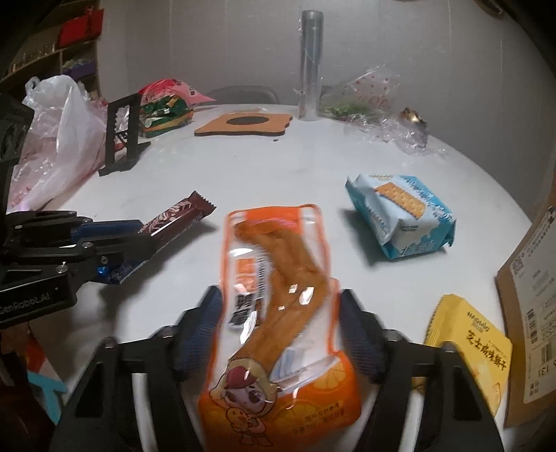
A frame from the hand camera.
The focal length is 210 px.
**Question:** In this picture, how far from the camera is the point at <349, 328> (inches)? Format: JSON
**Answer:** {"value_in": 3.8}

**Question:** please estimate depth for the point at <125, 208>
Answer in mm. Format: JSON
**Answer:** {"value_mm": 199}

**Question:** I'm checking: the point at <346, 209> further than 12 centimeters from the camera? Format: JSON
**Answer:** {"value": true}

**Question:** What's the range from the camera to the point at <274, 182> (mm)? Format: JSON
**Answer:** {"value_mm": 232}

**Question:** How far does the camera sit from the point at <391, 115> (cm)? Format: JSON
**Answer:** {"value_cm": 40.4}

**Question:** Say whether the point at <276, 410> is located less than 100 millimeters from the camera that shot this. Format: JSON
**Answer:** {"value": true}

